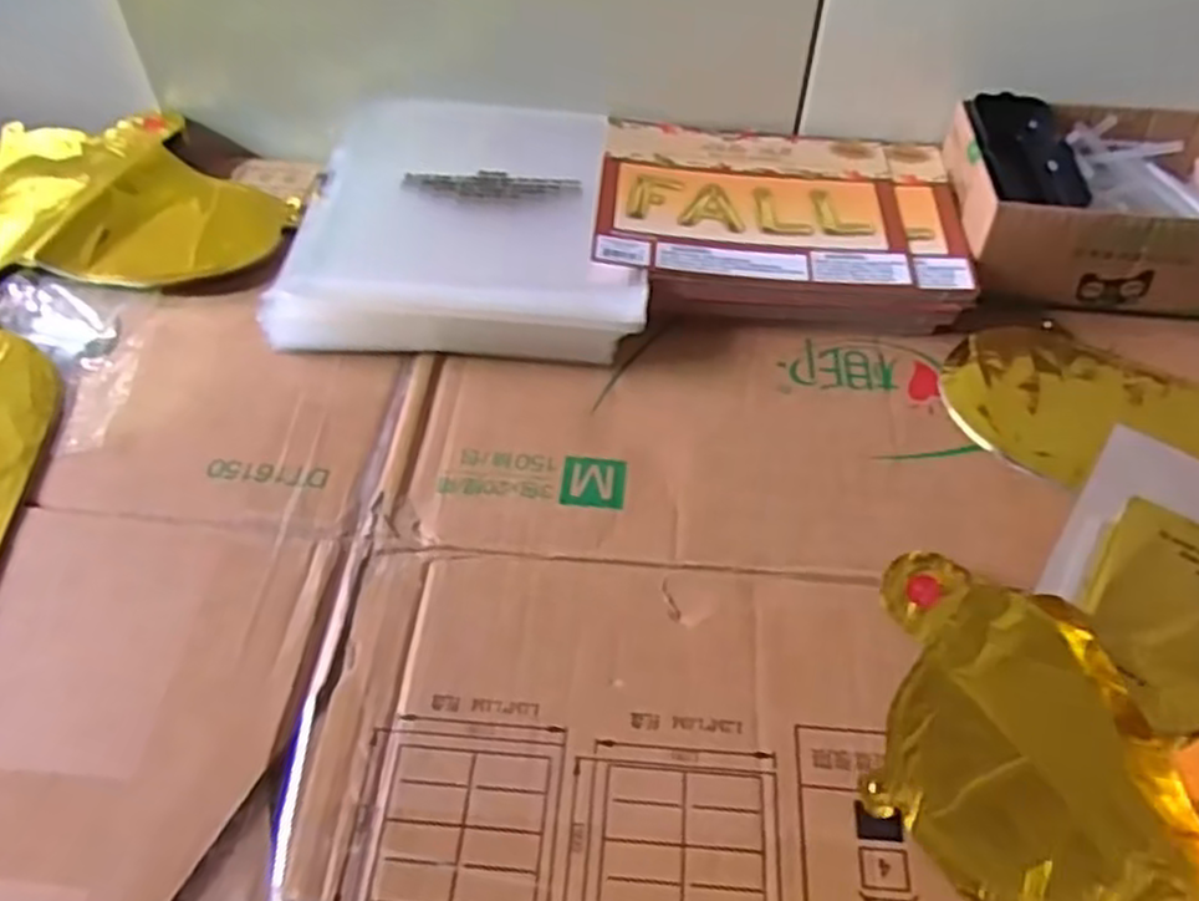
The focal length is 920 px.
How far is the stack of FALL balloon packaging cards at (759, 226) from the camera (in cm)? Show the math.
Edge pixels: (595, 217), (969, 248)
Actual size ≈ 24.4 cm
Size in pixels = √((969 − 595)² + (248 − 217)²) = 375 px
Distance = focal length × actual size / size in pixels = 920 × 24.4 / 375 = 59.9 cm
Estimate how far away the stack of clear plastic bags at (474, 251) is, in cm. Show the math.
Edge pixels: (261, 296), (646, 313)
Actual size ≈ 24.8 cm
Size in pixels = √((646 − 261)² + (313 − 296)²) = 385 px
Distance = focal length × actual size / size in pixels = 920 × 24.8 / 385 = 59.3 cm
